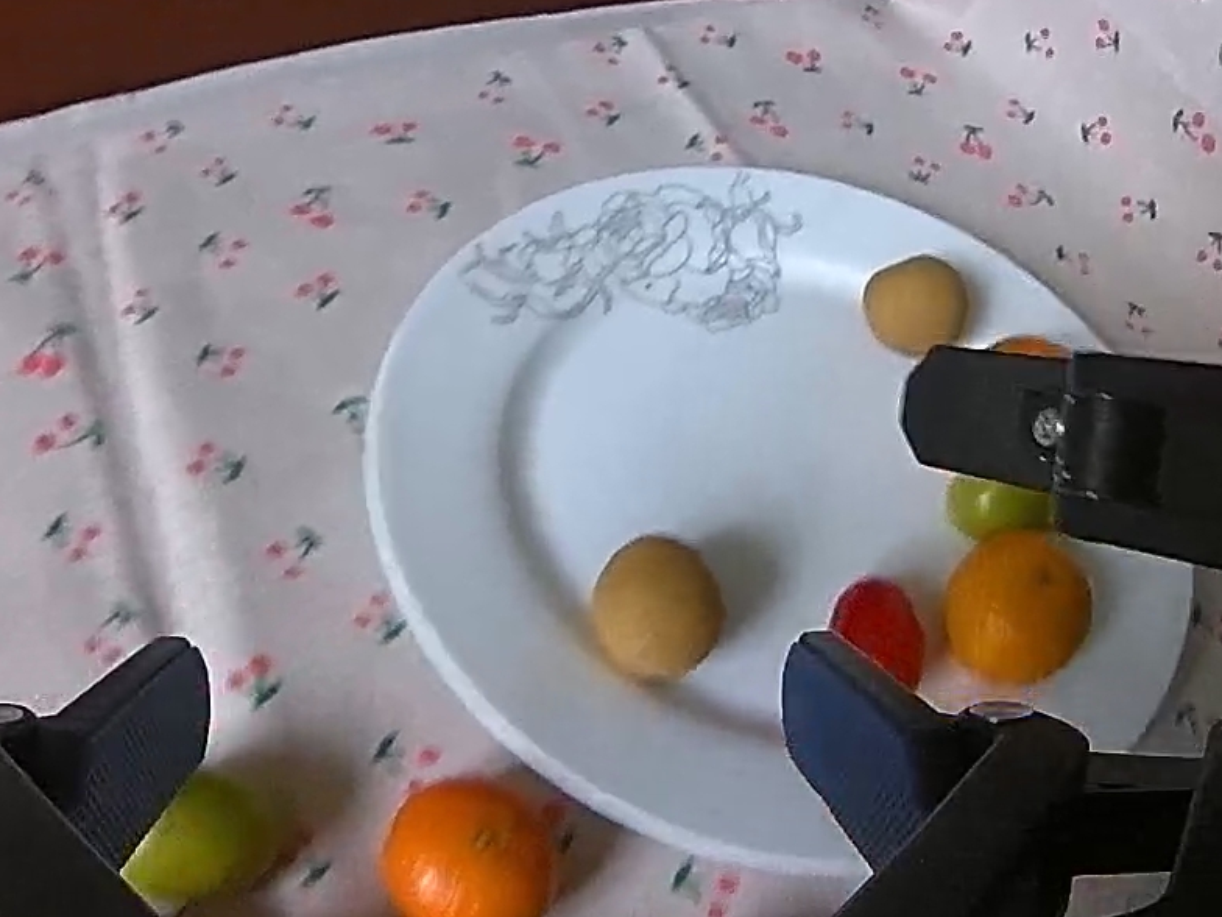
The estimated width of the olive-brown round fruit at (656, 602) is 3cm.
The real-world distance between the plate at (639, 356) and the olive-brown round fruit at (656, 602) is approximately 9cm.
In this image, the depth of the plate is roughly 30cm.
